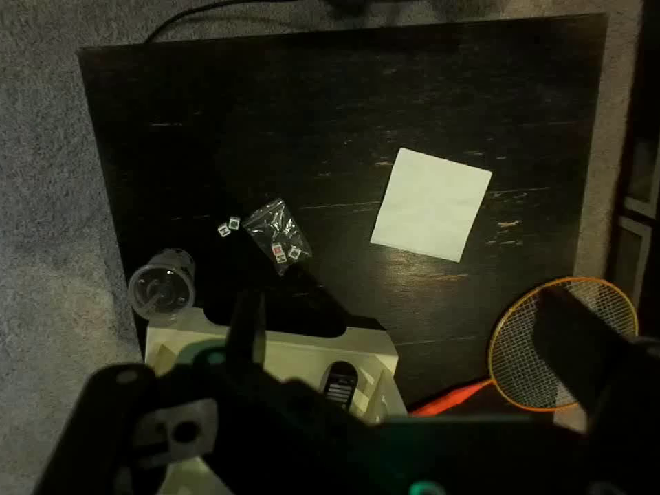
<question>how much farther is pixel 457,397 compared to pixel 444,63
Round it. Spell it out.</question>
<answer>Nineteen centimetres.</answer>
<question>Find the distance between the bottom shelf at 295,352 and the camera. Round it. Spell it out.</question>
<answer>Eighty-three centimetres.</answer>
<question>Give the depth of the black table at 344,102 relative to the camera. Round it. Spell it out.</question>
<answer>Seventy-nine centimetres.</answer>
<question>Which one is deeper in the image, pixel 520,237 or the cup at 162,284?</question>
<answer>Pixel 520,237.</answer>
